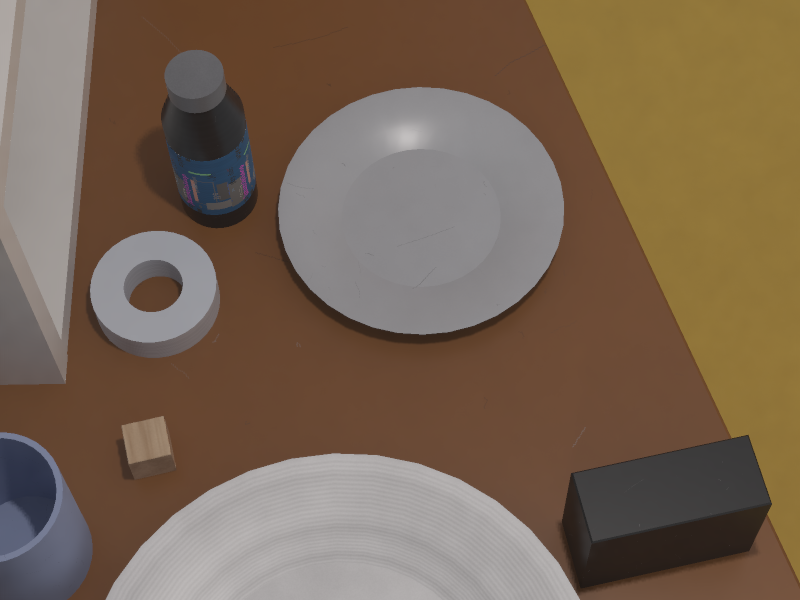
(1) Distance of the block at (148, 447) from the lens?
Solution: Roughly 893 mm from the viewpoint.
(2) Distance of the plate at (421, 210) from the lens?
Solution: Roughly 975 mm from the viewpoint.
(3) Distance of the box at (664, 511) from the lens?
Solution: Roughly 823 mm from the viewpoint.
